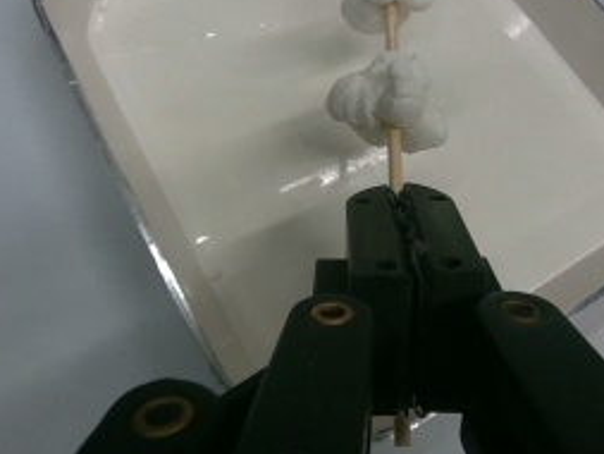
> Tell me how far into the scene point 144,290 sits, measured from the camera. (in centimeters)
12.4
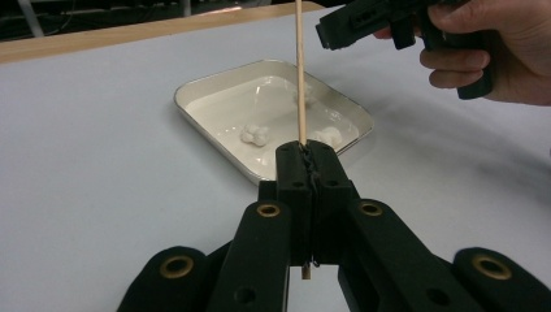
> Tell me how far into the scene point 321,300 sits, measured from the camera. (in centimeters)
16.6
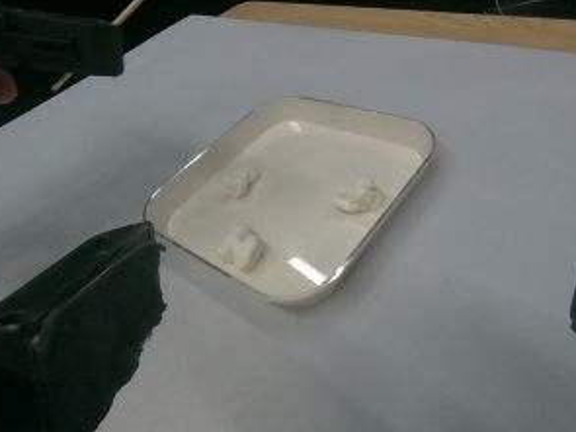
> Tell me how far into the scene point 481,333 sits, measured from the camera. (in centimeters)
17.8
